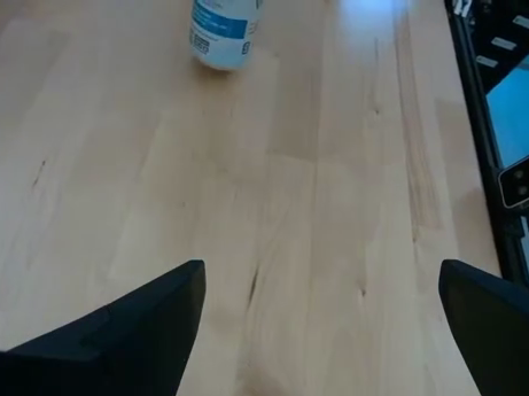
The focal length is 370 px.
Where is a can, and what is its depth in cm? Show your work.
Location: (224, 17)
Edges: (189, 35), (253, 35)
Apparent size = 253 - 189 = 64 px
Actual size ≈ 5.4 cm
Depth = focal length * actual size / apparent size = 370 * 5.4 / 64 = 31.2 cm
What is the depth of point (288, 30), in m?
0.41
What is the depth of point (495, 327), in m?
0.08
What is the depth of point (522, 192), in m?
0.35
